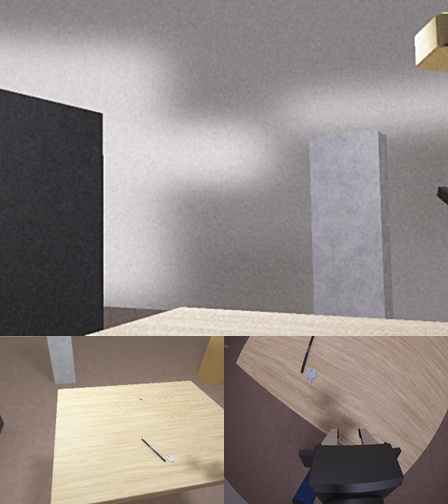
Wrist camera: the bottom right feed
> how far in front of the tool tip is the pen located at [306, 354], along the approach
about 184 mm
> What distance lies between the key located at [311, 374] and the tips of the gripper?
about 189 mm
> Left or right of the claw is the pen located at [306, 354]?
left
